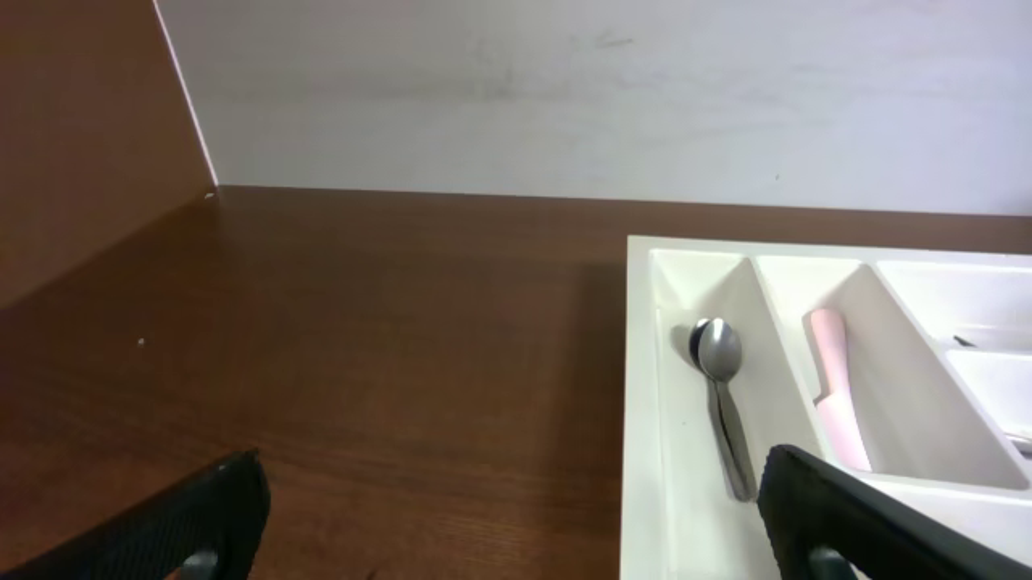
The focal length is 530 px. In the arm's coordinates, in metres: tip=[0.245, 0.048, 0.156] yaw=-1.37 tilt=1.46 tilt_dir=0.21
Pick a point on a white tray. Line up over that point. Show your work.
White tray: at (940, 392)
Where the gripper would land: below the picture
Error right in the picture: about 0.235 m
Error up in the picture: about 0.155 m
Picture right, in the arm's axes = (cos(yaw), sin(yaw)) = (cos(-1.37), sin(-1.37)) = (0.199, -0.980)
Picture up, in the arm's axes = (-sin(yaw), cos(yaw)) = (0.980, 0.199)
Move = error right * picture right + error up * picture up = 0.235 * (0.199, -0.980) + 0.155 * (0.980, 0.199) = (0.199, -0.199) m
Target = tip + move = (0.245, 0.048) + (0.199, -0.199) = (0.444, -0.151) m
Distance to move = sqrt(0.199^2 + (-0.199)^2) = 0.281 m
Lined up before moving (within 0.02 m)? 0.281 >= 0.02, so no
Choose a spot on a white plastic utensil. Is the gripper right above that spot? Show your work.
White plastic utensil: at (836, 413)
Where the gripper would land: below the picture
Error right in the picture: about 0.189 m
Error up in the picture: about 0.165 m
Picture right, in the arm's axes = (cos(yaw), sin(yaw)) = (cos(-1.37), sin(-1.37)) = (0.199, -0.980)
Picture up, in the arm's axes = (-sin(yaw), cos(yaw)) = (0.980, 0.199)
Move = error right * picture right + error up * picture up = 0.189 * (0.199, -0.980) + 0.165 * (0.980, 0.199) = (0.199, -0.152) m
Target = tip + move = (0.245, 0.048) + (0.199, -0.152) = (0.444, -0.104) m
Distance to move = sqrt(0.199^2 + (-0.152)^2) = 0.250 m
Lined up (within 0.02 m)? 0.250 >= 0.02, so no
